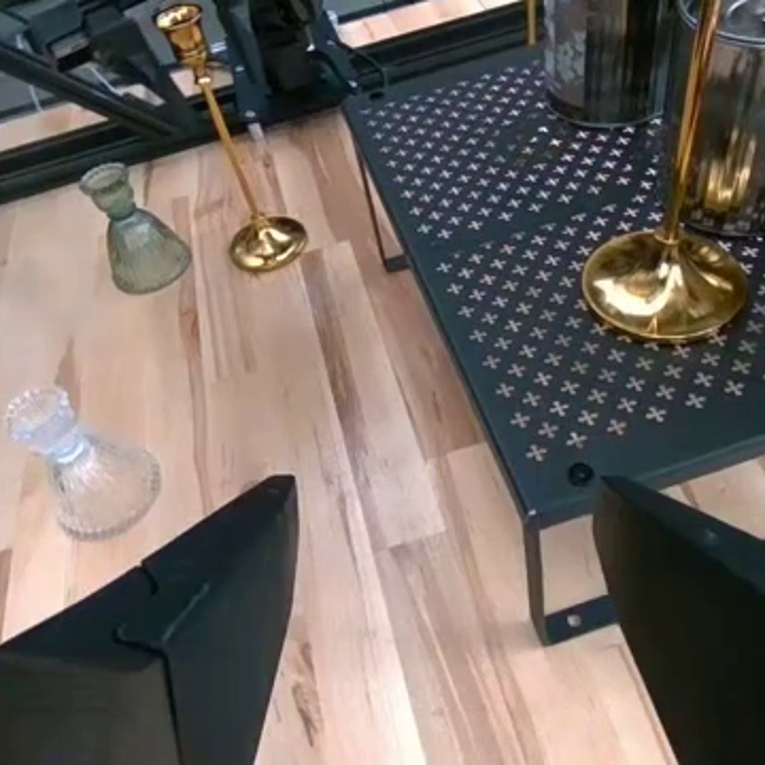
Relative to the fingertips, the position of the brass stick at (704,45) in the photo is higher.
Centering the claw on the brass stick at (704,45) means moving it 89 millimetres right and 81 millimetres up.
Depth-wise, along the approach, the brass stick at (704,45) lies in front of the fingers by 148 millimetres.
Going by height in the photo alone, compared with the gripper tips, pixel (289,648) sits lower.
